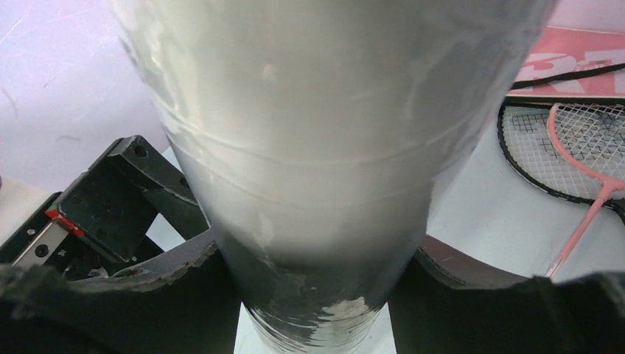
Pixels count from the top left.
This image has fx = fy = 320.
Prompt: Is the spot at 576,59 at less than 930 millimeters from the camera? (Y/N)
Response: Y

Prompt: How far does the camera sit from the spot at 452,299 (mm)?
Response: 65 millimeters

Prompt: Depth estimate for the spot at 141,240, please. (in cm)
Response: 19.5 centimeters

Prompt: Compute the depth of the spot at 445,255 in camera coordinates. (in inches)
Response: 3.5 inches

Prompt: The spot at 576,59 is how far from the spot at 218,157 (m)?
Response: 0.600 meters

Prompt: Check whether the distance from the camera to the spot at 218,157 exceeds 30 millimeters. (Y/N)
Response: Y

